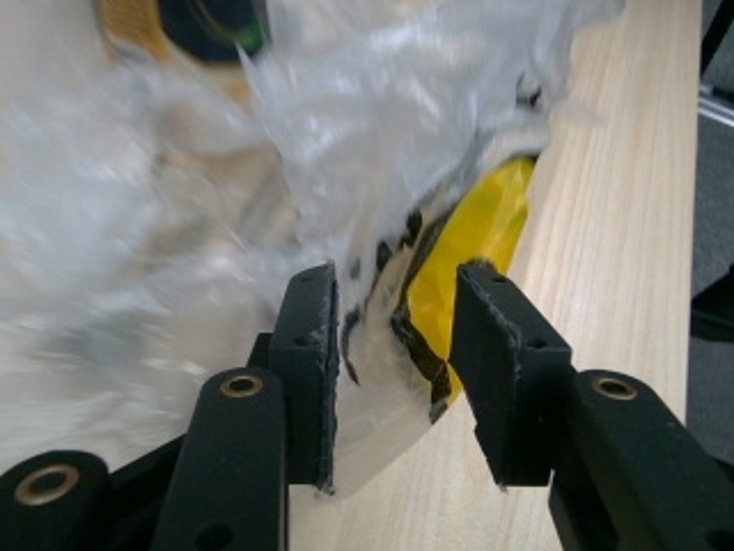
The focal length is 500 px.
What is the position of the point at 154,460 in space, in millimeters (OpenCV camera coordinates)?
(-28, 25, 65)

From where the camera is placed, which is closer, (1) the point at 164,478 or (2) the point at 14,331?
(1) the point at 164,478

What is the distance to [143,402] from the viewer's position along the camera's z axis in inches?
5.94

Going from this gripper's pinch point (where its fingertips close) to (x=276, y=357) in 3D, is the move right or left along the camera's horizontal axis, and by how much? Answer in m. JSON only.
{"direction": "left", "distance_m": 0.020}

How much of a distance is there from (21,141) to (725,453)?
1.146 ft

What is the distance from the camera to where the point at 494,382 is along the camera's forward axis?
0.082 m

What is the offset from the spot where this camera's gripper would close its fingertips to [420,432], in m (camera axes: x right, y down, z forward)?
(0.011, 0.042, 0.045)

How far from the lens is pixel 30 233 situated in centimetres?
16.4

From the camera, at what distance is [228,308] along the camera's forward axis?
0.541 feet

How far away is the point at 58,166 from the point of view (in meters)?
0.174

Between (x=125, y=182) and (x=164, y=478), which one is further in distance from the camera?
(x=125, y=182)

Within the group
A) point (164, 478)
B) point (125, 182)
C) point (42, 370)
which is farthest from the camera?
point (125, 182)

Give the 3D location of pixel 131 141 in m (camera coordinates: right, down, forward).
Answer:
(-0.086, -0.049, 0.179)

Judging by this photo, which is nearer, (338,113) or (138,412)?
(138,412)

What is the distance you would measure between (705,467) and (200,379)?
0.444 feet

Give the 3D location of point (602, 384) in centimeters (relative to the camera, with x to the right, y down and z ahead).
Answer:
(3.3, 1.5, 7.1)

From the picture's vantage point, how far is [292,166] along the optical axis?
0.603 feet

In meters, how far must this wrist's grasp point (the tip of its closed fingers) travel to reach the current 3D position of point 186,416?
0.081

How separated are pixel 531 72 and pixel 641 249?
0.302 feet

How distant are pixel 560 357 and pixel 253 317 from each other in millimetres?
113

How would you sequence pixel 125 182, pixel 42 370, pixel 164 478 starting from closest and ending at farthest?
pixel 164 478 → pixel 42 370 → pixel 125 182

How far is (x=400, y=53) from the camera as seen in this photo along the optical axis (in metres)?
0.213

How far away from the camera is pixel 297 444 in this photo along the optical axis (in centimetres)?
7.6

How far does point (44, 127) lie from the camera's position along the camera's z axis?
0.179 metres

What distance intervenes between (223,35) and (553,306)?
0.479 ft

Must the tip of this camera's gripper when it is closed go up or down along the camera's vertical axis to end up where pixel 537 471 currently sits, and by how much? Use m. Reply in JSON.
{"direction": "down", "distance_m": 0.023}

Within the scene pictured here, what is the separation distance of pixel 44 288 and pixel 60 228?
0.071 feet
